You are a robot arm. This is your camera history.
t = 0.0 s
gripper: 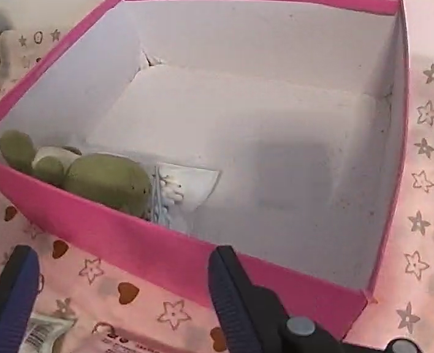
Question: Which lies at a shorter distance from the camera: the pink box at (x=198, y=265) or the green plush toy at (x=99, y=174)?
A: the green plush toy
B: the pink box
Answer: B

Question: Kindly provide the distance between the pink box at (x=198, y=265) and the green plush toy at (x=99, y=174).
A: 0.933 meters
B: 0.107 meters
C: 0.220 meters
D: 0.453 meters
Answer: B

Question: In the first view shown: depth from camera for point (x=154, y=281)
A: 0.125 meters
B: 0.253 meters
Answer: B

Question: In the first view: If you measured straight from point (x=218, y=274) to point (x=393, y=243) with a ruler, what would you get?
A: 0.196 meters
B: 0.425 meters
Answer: A

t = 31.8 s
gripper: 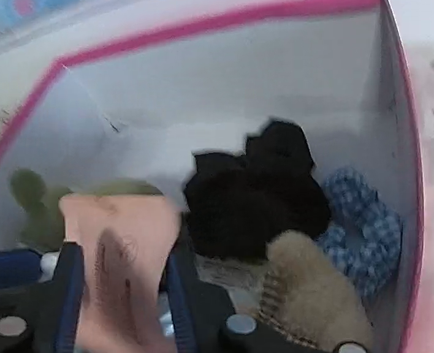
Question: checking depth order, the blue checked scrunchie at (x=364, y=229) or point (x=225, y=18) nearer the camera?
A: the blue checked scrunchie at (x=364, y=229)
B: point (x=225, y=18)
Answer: A

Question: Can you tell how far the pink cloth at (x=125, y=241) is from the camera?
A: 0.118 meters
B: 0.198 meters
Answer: A

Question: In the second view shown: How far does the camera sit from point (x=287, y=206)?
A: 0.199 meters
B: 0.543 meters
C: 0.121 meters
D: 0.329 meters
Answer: A

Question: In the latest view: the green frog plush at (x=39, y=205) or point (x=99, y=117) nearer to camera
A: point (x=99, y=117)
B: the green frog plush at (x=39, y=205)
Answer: B

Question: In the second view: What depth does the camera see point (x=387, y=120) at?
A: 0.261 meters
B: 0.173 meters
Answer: A

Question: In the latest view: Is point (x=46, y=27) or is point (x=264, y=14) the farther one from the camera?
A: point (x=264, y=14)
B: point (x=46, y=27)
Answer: B

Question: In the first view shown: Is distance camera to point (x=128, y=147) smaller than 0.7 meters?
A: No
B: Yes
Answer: B

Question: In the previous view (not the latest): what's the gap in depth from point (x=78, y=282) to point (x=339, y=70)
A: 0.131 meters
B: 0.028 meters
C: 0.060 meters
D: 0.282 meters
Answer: C

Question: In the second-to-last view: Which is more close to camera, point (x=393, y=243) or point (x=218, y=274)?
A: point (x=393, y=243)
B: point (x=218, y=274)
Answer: B

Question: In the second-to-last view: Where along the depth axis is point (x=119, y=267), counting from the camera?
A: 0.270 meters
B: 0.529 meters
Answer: A

